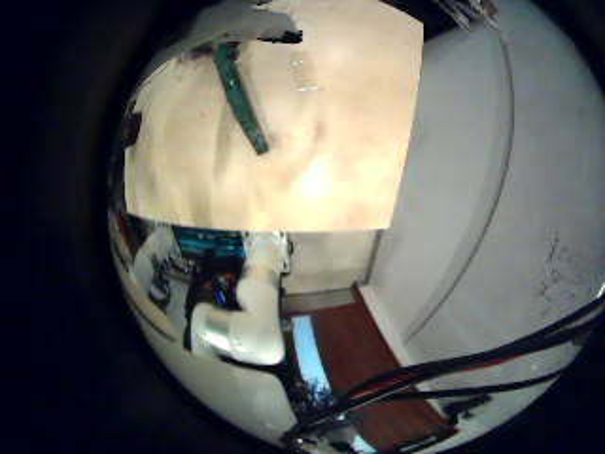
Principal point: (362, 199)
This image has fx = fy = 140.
**Give me the range from the camera to the surface at [341, 316].**
1226 mm

**So how far away from us is the surface at [379, 199] in this picture?**
416 mm

**Seen from the camera, which is farther off, the surface at [358, 307] or the surface at [354, 176]?**
The surface at [358, 307]

**Checking: how far is the surface at [371, 254] from the surface at [341, 316]?**
770 mm

**How far away does the surface at [460, 296] sit from the point where this was shot?**
573 mm

